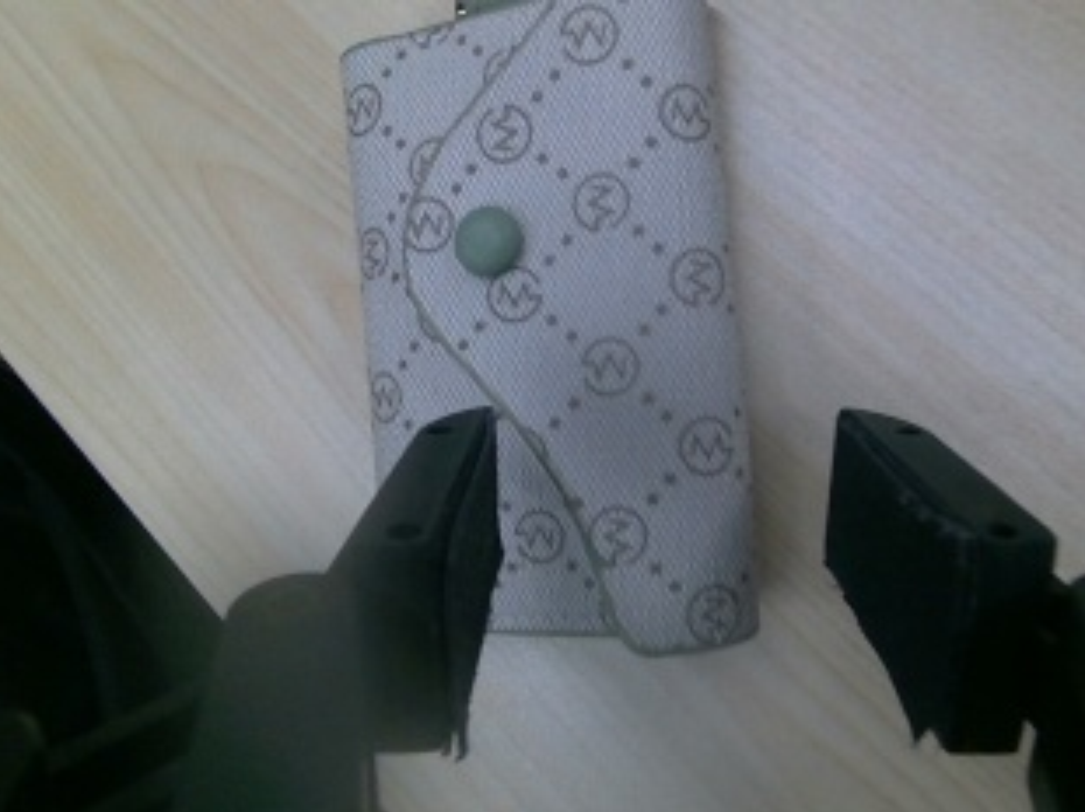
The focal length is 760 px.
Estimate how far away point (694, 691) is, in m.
0.135
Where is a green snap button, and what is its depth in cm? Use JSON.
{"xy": [488, 236], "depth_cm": 11.3}
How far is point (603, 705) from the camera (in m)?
0.140
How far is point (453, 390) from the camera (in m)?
0.122
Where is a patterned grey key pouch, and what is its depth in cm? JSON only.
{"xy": [533, 110], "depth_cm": 11.2}
